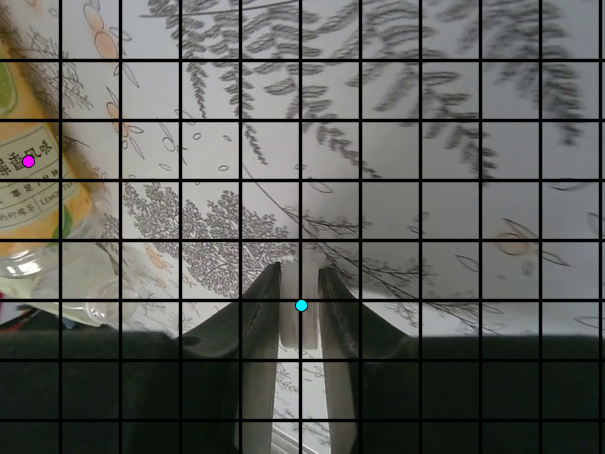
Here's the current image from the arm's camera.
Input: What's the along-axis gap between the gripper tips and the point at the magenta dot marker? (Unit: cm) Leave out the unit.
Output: 5.5
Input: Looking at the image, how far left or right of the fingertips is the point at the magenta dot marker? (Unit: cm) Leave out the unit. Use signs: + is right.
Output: -13.0
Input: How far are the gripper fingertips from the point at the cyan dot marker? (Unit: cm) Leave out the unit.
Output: 1.3
